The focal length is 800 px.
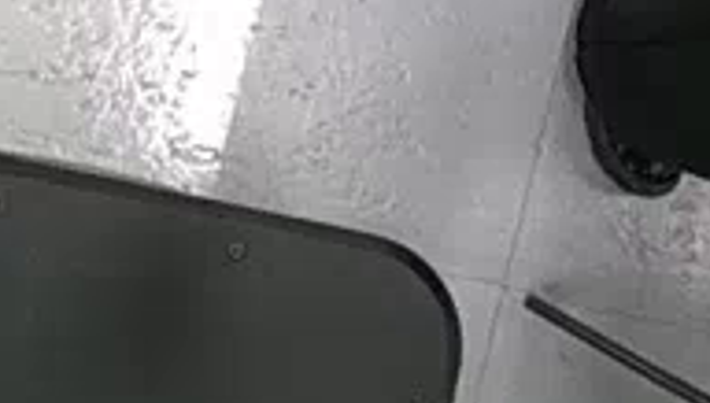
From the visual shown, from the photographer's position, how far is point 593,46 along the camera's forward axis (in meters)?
0.71

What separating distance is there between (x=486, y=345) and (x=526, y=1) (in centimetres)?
33.3

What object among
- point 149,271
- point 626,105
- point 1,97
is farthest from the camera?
point 1,97

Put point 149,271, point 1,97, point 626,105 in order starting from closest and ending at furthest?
point 149,271, point 626,105, point 1,97

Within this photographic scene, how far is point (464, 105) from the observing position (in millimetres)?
749

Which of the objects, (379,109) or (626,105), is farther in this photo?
(379,109)

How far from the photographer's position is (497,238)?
753 millimetres

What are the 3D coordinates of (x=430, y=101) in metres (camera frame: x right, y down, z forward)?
(0.072, -0.093, 0.746)

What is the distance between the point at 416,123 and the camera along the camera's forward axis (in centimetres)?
74.5

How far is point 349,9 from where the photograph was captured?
737 millimetres

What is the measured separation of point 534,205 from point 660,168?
0.13m

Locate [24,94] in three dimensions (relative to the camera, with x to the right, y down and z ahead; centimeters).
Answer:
(-26.2, -8.8, 71.0)

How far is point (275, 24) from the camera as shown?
28.78 inches

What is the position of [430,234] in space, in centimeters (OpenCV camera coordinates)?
(7.2, 3.1, 74.6)

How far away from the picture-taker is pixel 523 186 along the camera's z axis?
75.5 cm

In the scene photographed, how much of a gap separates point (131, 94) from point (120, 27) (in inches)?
2.22

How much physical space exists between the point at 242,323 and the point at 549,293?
0.41m

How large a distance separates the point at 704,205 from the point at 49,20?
0.62 metres

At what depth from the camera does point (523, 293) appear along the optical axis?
0.76 meters

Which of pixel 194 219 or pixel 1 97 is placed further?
pixel 1 97

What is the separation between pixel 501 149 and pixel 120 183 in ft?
1.34

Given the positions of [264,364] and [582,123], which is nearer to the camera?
[264,364]

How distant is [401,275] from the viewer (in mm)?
448
